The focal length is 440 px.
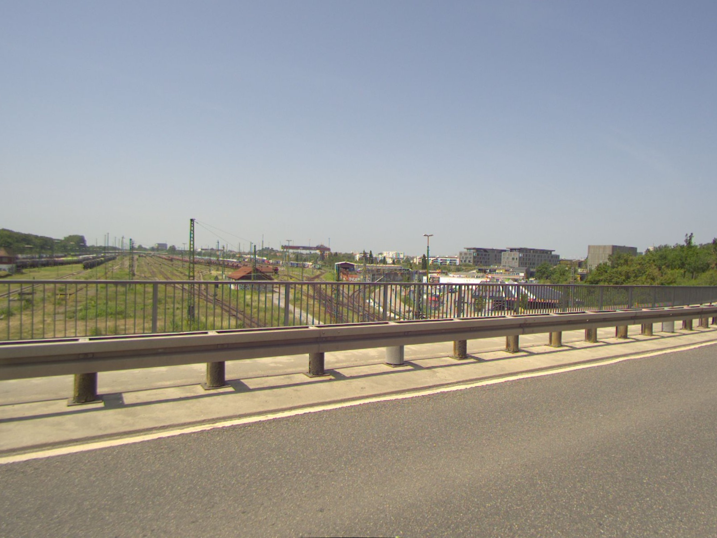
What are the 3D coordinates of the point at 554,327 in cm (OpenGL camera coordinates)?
(363, -104, -821)

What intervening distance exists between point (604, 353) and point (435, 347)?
334 centimetres

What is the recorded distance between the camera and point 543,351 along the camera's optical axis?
7.93 metres

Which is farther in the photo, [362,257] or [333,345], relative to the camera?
[362,257]

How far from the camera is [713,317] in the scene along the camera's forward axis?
14243mm

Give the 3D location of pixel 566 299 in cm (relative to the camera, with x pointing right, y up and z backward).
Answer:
(659, -93, -1410)

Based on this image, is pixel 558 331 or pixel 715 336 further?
pixel 715 336

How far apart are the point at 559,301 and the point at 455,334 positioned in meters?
8.45

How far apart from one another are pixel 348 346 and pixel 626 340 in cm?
709

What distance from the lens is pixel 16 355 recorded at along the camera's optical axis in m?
39.4

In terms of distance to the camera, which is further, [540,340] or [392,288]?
[392,288]

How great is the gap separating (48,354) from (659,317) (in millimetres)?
46266

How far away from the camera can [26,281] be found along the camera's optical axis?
631 cm

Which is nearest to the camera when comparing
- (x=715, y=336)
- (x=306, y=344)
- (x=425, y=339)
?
(x=306, y=344)

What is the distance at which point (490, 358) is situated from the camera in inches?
284

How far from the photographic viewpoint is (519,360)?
283 inches

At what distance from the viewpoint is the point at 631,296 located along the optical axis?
670 inches

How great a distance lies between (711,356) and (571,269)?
102ft

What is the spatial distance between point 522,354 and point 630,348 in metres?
2.92

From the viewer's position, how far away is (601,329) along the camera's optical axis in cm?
1096

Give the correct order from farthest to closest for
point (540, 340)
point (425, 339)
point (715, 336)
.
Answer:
point (715, 336)
point (540, 340)
point (425, 339)

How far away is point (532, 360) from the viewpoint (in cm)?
733

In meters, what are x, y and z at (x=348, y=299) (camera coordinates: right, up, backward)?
(-0.21, -0.61, -9.17)
